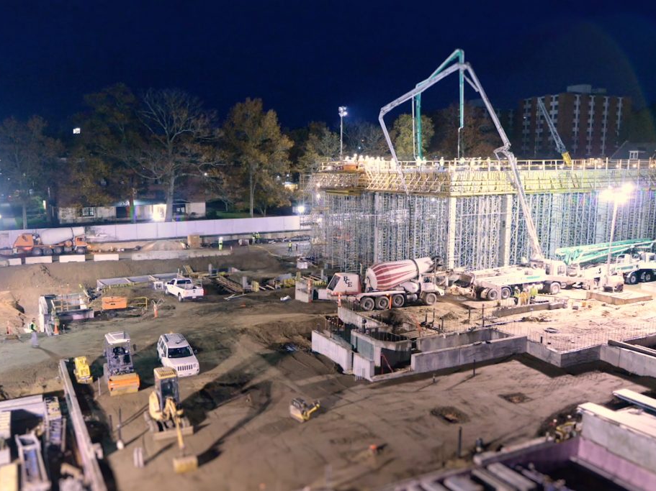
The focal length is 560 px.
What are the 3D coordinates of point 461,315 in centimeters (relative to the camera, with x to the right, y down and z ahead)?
(643, 338, 2689)

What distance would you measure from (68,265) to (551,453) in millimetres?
34027

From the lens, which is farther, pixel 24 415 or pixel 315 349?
pixel 315 349

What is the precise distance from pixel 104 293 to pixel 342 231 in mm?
16781

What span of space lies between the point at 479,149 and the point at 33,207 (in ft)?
160

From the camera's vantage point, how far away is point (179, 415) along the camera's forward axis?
15581 millimetres

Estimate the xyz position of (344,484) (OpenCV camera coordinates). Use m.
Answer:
(0.37, 5.29, 12.46)

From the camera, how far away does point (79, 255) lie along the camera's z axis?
4053 cm

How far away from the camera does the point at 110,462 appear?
45.7 ft

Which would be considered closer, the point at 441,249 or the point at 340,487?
the point at 340,487

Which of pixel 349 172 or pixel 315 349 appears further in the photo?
pixel 349 172

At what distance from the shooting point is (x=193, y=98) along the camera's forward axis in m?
54.1

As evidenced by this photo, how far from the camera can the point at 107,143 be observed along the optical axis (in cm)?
5066

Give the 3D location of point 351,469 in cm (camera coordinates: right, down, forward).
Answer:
(56, 524, 1316)

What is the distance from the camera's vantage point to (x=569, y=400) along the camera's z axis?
17.5 meters

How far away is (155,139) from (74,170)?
762 cm

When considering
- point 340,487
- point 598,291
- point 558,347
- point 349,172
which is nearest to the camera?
point 340,487

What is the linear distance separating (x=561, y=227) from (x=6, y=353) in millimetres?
33145

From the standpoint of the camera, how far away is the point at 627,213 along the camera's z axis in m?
41.6

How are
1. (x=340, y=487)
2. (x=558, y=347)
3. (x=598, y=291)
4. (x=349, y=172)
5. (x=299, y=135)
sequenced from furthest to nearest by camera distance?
(x=299, y=135), (x=349, y=172), (x=598, y=291), (x=558, y=347), (x=340, y=487)

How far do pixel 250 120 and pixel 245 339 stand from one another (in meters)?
35.1

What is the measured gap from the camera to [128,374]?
18.9 meters

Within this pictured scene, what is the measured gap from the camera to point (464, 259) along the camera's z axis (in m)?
34.3
